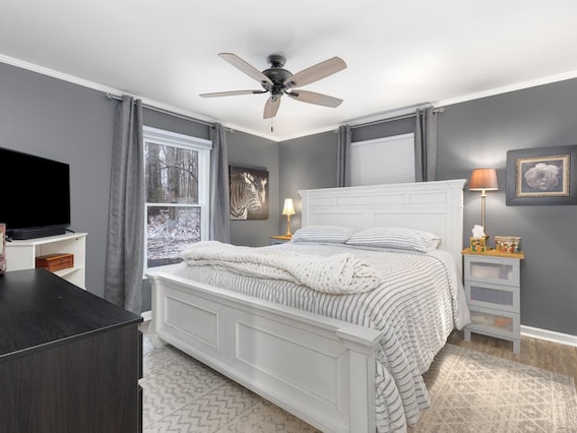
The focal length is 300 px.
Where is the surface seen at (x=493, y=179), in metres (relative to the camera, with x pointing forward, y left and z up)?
(2.84, -1.97, 0.36)

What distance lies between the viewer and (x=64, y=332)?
2.34 feet

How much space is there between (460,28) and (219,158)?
9.71ft

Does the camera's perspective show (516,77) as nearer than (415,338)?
No

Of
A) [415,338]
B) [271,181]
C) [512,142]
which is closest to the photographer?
[415,338]

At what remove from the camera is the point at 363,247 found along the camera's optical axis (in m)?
3.16

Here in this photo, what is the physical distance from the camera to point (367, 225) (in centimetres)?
373

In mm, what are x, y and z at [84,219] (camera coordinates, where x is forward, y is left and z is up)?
(2975, 2007, -27)

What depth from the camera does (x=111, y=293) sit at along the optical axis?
3.08 m

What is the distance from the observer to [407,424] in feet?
4.63

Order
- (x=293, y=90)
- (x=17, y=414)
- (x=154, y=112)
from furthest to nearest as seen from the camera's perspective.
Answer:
(x=154, y=112) → (x=293, y=90) → (x=17, y=414)

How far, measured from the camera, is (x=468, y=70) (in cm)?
266

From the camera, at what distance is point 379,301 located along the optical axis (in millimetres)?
1499

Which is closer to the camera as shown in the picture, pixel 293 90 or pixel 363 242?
pixel 293 90

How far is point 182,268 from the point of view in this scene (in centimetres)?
252

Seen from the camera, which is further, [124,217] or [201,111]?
[201,111]

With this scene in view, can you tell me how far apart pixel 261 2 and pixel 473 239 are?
2.72m

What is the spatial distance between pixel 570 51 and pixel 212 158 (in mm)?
3723

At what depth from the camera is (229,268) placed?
2158 mm

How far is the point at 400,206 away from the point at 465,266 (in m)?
0.96

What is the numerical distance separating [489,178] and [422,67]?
1.23 meters

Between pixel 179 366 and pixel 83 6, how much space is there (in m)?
2.57

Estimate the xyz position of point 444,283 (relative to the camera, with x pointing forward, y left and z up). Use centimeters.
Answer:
(234, -124, -53)
